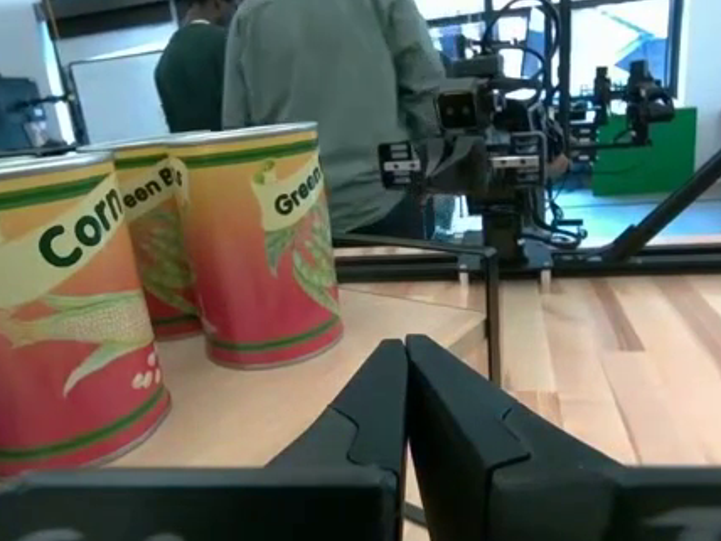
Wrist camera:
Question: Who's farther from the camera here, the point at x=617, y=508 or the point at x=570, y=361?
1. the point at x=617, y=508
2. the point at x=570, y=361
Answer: 2.

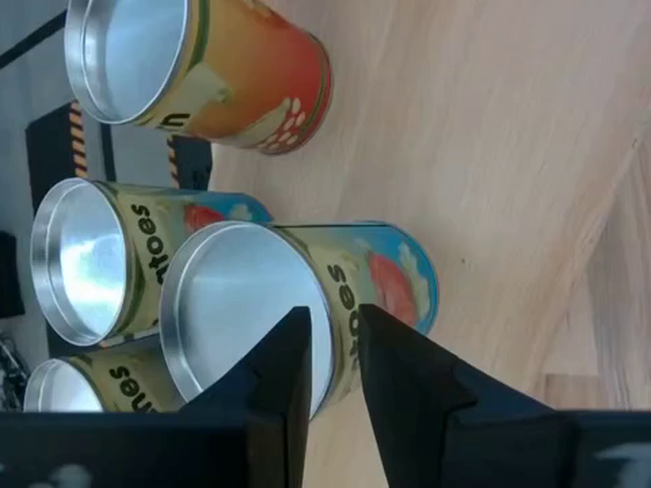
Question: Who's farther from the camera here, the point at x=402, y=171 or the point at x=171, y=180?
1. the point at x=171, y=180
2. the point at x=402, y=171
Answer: 1.

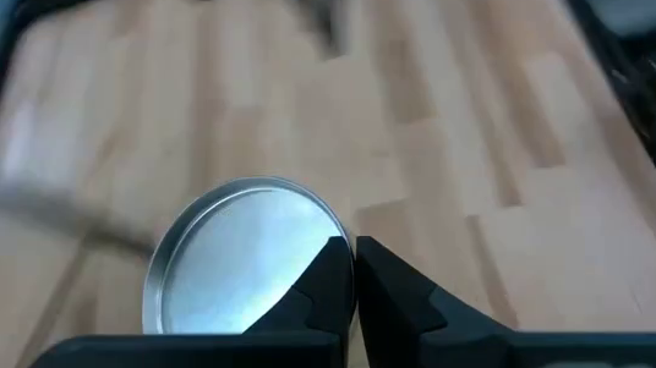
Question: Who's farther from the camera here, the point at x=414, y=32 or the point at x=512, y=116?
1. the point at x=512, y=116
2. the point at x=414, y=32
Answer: 2.

